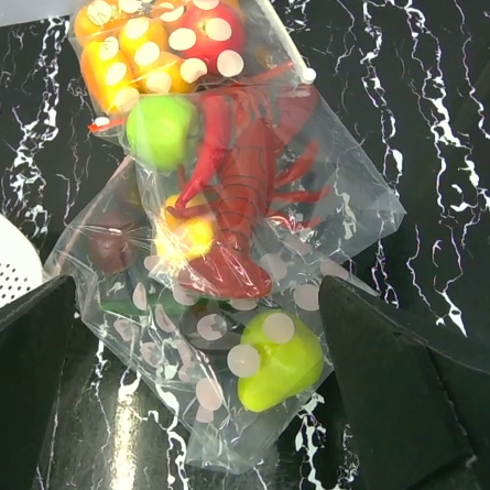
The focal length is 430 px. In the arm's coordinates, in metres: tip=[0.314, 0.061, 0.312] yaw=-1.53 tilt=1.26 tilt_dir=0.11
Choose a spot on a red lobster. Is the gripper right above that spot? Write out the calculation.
Red lobster: at (226, 272)
Where the gripper would land: (259, 355)
Offset right in the image ≈ -0.024 m
Offset up in the image ≈ 0.070 m
Image right, in the arm's axes = (cos(yaw), sin(yaw)) = (cos(-1.53), sin(-1.53)) = (0.041, -0.999)
Image up, in the arm's axes = (-sin(yaw), cos(yaw)) = (0.999, 0.041)
Move = offset right * image right + offset up * image up = -0.024 * (0.041, -0.999) + 0.070 * (0.999, 0.041) = (0.069, 0.027) m
Goal = tip + move = (0.314, 0.061) + (0.069, 0.027) = (0.383, 0.088) m
Length of the move = sqrt(0.069^2 + 0.027^2) = 0.074 m
Lined up (within 0.02 m)? 0.074 >= 0.02, so no
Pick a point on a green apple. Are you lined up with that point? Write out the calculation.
Green apple: at (160, 120)
Where the gripper would land: (259, 355)
Offset right in the image ≈ -0.083 m
Offset up in the image ≈ 0.228 m
Image right, in the arm's axes = (cos(yaw), sin(yaw)) = (cos(-1.53), sin(-1.53)) = (0.041, -0.999)
Image up, in the arm's axes = (-sin(yaw), cos(yaw)) = (0.999, 0.041)
Move = offset right * image right + offset up * image up = -0.083 * (0.041, -0.999) + 0.228 * (0.999, 0.041) = (0.224, 0.092) m
Goal = tip + move = (0.314, 0.061) + (0.224, 0.092) = (0.538, 0.153) m
Length of the move = sqrt(0.224^2 + 0.092^2) = 0.242 m
Lined up (within 0.02 m)? 0.242 >= 0.02, so no
